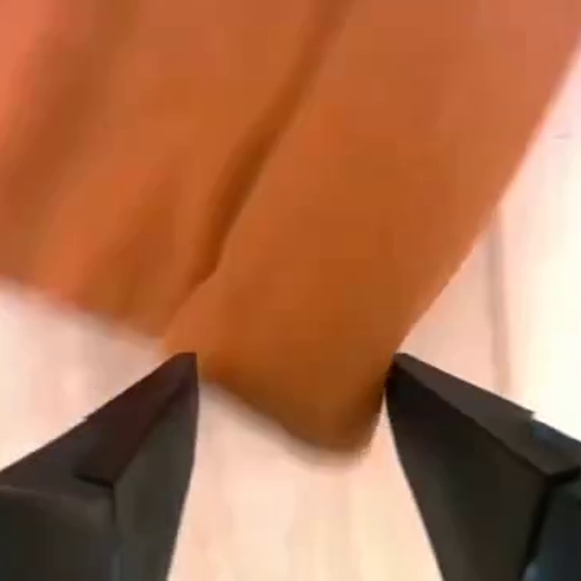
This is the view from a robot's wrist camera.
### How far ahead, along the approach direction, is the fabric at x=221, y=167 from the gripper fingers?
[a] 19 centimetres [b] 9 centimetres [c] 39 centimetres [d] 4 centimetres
d

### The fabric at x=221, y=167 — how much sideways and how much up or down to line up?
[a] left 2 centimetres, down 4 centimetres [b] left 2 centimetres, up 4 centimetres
b

